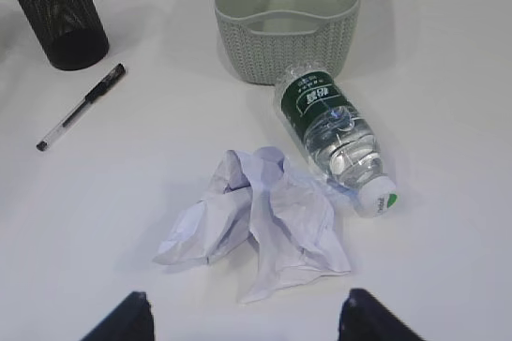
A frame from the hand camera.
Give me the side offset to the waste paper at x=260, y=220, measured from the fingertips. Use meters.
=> Right 0.018 m
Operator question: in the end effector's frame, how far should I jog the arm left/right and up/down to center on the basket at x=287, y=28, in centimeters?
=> Right 5.1 cm, up 4.6 cm
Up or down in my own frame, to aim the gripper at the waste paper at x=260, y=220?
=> Down
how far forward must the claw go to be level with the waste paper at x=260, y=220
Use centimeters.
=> Approximately 22.9 cm
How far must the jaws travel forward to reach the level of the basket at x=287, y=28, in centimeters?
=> Approximately 38.5 cm
